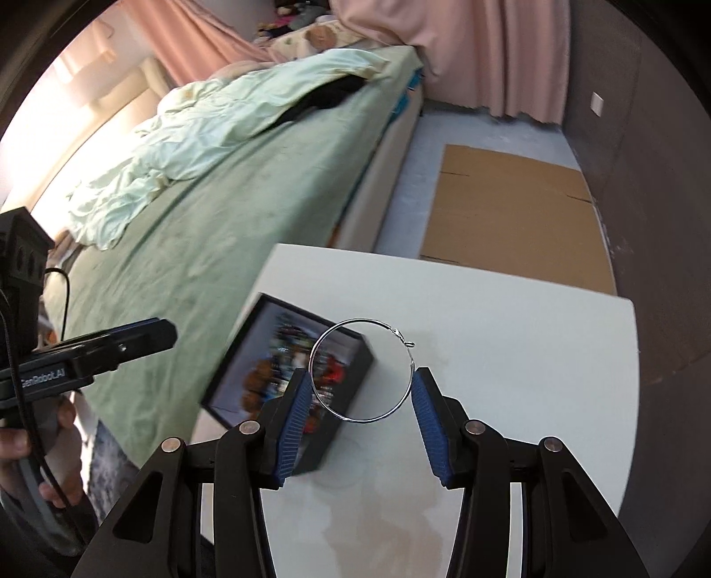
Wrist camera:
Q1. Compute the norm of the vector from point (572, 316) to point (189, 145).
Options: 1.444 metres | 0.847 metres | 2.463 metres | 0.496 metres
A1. 0.847 metres

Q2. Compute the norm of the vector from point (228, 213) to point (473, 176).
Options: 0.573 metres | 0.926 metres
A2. 0.926 metres

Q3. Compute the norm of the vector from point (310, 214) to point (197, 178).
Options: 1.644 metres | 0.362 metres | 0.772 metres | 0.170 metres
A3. 0.362 metres

